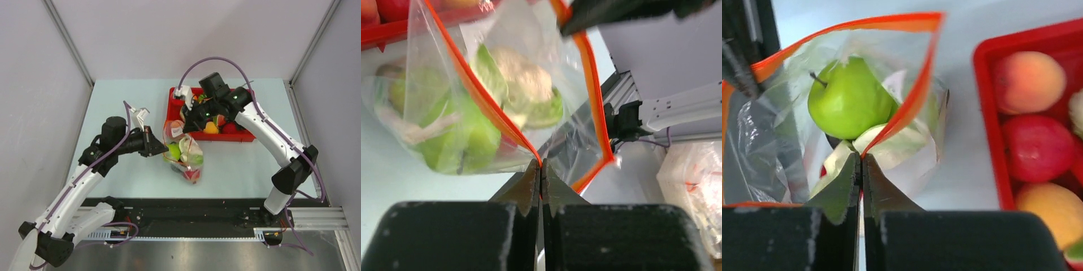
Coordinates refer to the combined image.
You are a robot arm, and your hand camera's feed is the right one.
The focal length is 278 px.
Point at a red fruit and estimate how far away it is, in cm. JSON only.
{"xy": [1035, 147], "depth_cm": 29.8}
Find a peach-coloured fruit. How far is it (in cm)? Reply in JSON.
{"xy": [1028, 81], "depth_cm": 29.8}
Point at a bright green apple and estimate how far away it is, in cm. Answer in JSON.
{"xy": [848, 96], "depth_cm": 23.5}
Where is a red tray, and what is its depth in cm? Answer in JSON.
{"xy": [986, 117], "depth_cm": 30.9}
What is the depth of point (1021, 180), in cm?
32.2
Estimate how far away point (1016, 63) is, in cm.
30.4
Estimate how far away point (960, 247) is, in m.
0.032
